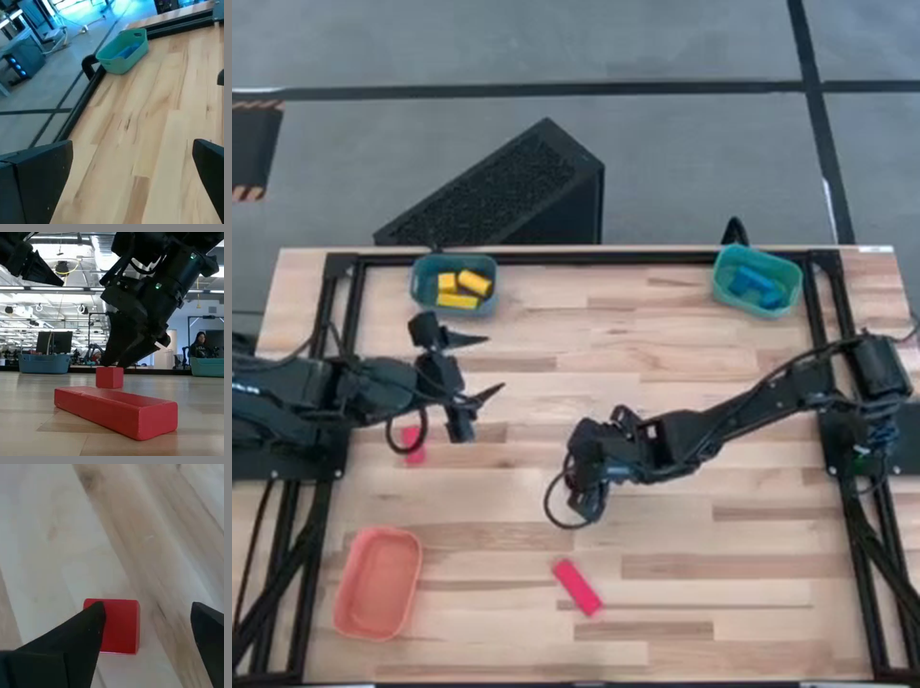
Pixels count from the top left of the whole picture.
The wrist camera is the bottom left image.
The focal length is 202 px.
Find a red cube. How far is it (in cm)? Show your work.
Position in the image: (112, 626)
Edges: (111, 599), (111, 653)
Size in the image = 653 - 599 = 54 px
Real size ≈ 2.8 cm
Distance from the camera = focal length · real size / size in the image = 202 · 2.8 / 54 = 10.5 cm
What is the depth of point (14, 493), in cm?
15.5
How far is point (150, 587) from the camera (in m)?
0.13
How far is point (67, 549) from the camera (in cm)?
14.1
